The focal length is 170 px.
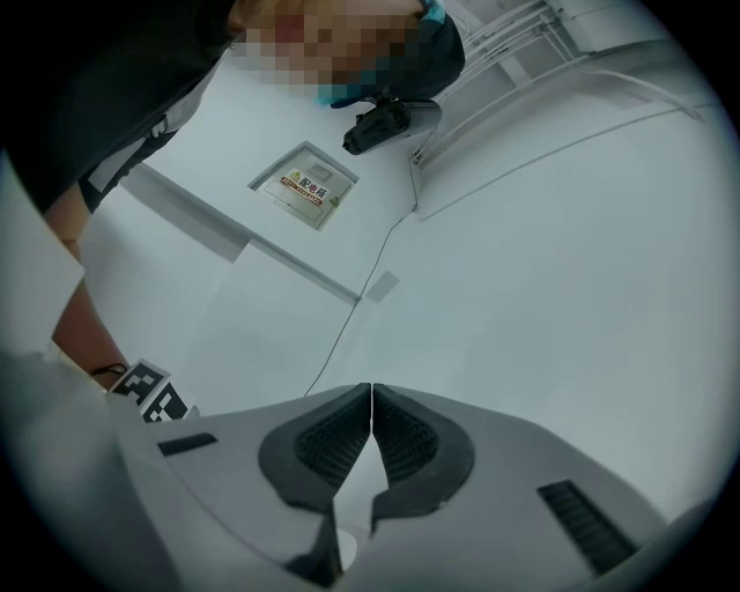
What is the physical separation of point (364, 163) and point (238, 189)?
36.38 inches

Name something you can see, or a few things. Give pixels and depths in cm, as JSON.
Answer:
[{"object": "wall sign", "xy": [303, 185], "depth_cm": 92.9}]

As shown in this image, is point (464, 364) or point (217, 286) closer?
point (464, 364)

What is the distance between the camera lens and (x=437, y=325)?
24.27 inches

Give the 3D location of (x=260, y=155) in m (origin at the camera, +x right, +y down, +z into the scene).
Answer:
(-0.658, -0.840, 0.767)

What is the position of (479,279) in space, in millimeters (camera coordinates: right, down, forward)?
(380, -61, 556)

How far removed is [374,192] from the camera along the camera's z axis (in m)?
1.163

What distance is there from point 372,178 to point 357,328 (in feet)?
3.622

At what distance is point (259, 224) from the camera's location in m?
0.753

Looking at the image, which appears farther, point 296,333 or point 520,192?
point 296,333

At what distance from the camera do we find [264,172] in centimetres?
78.3

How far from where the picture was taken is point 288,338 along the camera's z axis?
32.23 inches

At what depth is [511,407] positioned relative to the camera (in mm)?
286

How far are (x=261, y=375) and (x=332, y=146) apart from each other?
1539 millimetres

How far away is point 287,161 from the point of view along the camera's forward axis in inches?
34.97

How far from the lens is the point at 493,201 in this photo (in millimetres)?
650

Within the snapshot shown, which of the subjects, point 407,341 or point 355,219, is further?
point 355,219

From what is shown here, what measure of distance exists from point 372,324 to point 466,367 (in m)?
0.619
